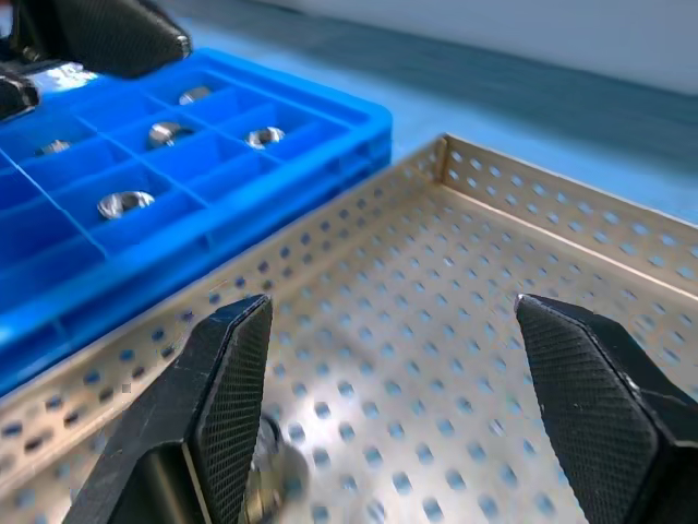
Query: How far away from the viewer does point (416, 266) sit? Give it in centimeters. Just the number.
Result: 25.9
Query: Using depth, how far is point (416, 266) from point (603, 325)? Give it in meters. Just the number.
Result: 0.182
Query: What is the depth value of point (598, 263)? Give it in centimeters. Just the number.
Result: 25.6
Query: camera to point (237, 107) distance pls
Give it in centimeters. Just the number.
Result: 36.2
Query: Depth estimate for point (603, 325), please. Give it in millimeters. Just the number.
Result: 77
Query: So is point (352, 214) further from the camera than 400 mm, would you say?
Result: no
